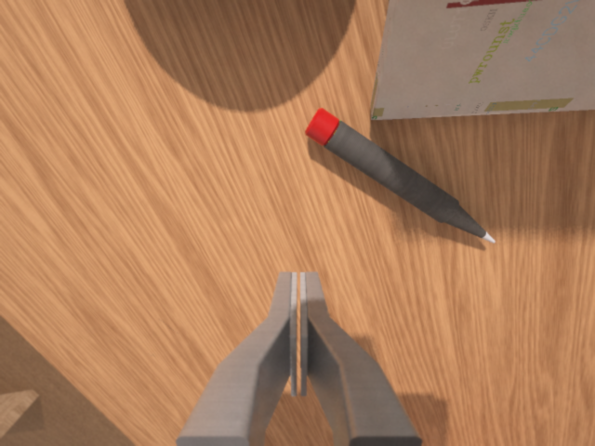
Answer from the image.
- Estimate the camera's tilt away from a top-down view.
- about 28°
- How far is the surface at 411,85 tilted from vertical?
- about 46°
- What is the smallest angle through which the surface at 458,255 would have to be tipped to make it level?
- about 0°
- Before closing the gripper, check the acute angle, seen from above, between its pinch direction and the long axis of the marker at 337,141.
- about 32°
